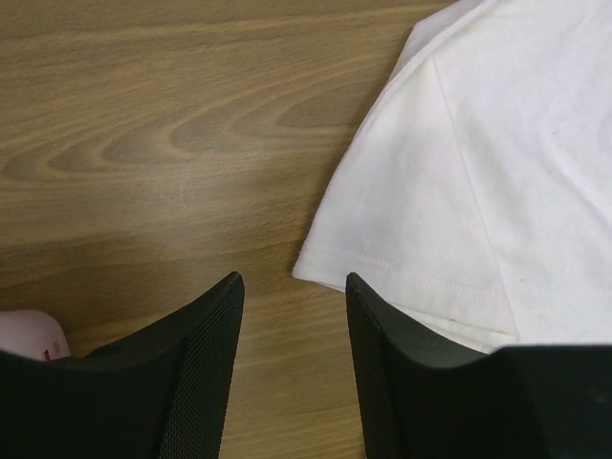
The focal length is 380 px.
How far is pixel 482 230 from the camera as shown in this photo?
21.2 centimetres

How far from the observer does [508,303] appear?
0.22m

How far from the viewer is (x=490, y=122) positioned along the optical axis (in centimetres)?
20.3

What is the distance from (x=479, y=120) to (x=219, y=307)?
0.17 metres

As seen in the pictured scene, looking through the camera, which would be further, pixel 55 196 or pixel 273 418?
pixel 273 418

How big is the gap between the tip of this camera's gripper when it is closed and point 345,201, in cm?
7.0

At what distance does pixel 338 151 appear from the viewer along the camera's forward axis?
203 mm

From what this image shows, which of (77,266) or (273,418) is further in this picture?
(273,418)

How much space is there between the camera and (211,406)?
0.10 m

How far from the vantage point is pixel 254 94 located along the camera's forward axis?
195 mm

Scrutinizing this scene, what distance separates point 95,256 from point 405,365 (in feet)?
0.62

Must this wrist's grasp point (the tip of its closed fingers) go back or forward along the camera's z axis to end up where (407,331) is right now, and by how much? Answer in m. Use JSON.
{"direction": "back", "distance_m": 0.062}

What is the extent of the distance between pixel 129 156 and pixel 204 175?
0.04 meters

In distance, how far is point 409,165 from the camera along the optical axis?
0.664 feet

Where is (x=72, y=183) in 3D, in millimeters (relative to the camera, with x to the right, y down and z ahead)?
(-124, -27, 194)

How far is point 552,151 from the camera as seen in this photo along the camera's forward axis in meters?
0.21

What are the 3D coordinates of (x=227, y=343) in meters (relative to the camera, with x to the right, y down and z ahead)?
(-0.026, 0.035, 0.119)

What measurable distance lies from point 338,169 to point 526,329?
0.492ft

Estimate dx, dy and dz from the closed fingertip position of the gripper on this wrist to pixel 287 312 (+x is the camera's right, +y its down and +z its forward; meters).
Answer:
(-0.006, 0.026, 0.063)

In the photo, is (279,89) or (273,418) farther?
(273,418)

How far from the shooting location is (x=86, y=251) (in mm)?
199

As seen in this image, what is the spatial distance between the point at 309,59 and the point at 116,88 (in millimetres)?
100

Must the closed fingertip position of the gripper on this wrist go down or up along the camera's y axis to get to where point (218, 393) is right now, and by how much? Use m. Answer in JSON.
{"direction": "down", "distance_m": 0.028}

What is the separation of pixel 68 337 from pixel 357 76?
0.21 m

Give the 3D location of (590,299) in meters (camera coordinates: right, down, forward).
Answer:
(0.171, 0.040, 0.224)
